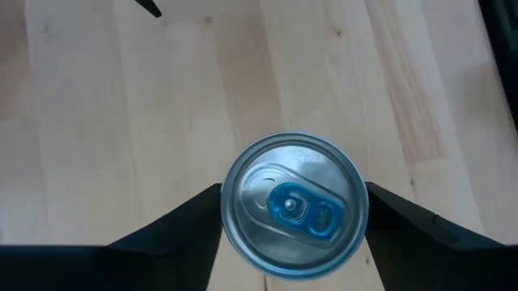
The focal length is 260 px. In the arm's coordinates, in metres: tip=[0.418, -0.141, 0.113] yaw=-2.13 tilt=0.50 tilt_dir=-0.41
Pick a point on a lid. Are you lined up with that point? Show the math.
Lid: at (295, 212)
Spot straight below the gripper: (285, 194)
Error right in the image ≈ 0.003 m
Error up in the image ≈ -0.005 m
Image right, in the arm's axes = (cos(yaw), sin(yaw)) = (cos(-2.13), sin(-2.13)) = (-0.531, -0.848)
Image up, in the arm's axes = (-sin(yaw), cos(yaw)) = (0.848, -0.531)
Move = error right × image right + error up × image up = 0.003 × (-0.531, -0.848) + (-0.005) × (0.848, -0.531) = (-0.006, 0.000) m
New position = tip + move = (0.418, -0.141) + (-0.006, 0.000) = (0.412, -0.141) m
Distance to move = √((-0.006)² + 0.000²) = 0.006 m
Lined up (within 0.02 m)? 0.006 < 0.02, so yes
